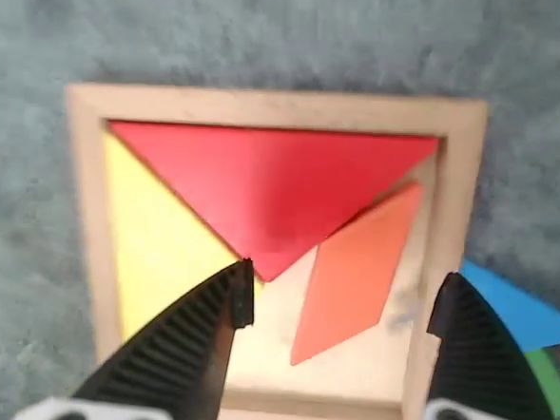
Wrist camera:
Camera distance of the tray floor located at (263,344)? (Unit: centimeters) Answer: 15.9
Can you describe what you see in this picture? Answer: Your two black gripper fingers reach over a wooden tray holding red, yellow and orange puzzle pieces, with blue and green pieces outside it on a mottled grey surface.
Let me know the depth of the big red triangle located at (273,182). (Unit: centimeters) Answer: 13.4
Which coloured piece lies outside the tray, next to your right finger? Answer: The blue piece.
Tell me the distance from the viewpoint to the spot at pixel (83,122). (Unit: centimeters) Answer: 13.7
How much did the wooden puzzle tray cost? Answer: Can't tell from the photo.
